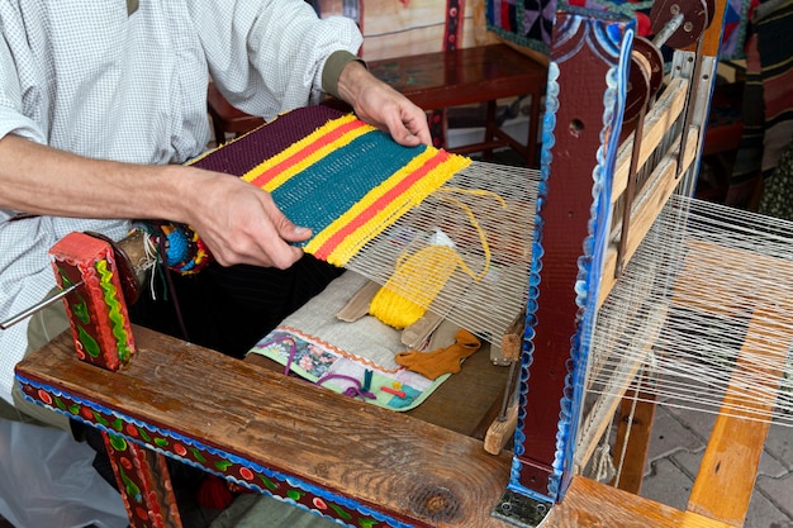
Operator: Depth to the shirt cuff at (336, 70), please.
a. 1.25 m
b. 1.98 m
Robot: b
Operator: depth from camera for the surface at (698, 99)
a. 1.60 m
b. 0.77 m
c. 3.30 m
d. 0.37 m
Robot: a
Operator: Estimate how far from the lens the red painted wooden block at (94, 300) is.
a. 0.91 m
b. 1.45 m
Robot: b
